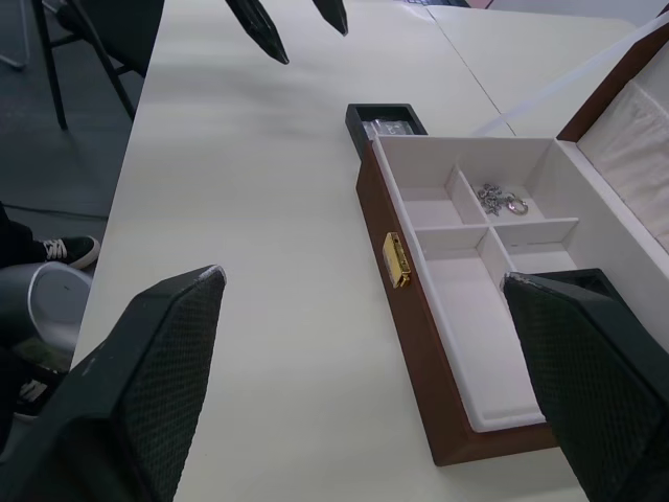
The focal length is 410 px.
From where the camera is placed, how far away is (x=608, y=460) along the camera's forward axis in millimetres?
67

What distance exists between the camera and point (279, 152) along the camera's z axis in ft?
1.244

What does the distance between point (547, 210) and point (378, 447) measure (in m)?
0.253

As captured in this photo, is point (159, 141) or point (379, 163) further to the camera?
point (159, 141)

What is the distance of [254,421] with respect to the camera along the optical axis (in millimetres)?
223

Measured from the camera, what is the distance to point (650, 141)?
0.298 meters

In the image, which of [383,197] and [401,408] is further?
[383,197]

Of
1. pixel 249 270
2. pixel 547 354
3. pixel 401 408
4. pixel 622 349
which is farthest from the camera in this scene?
pixel 249 270

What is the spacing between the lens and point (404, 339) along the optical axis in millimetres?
263

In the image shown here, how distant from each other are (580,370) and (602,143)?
33.3 centimetres

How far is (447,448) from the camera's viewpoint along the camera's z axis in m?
0.209

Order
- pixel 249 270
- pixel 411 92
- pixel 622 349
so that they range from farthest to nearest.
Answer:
pixel 411 92, pixel 249 270, pixel 622 349

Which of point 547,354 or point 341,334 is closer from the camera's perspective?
point 547,354

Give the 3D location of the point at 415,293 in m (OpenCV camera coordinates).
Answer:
(0.048, 0.026, 0.241)

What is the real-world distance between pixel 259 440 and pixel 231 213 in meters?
0.171

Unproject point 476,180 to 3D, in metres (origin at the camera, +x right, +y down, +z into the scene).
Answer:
(0.129, -0.063, 0.368)

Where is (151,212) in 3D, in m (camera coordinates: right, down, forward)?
(-0.139, -0.028, 0.310)

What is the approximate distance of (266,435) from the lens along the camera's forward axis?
220 mm

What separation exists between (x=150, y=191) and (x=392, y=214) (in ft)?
0.633

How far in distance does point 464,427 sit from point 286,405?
0.097 meters

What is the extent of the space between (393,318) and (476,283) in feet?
0.237

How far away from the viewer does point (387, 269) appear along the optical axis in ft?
0.887

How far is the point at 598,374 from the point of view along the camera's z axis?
0.224ft
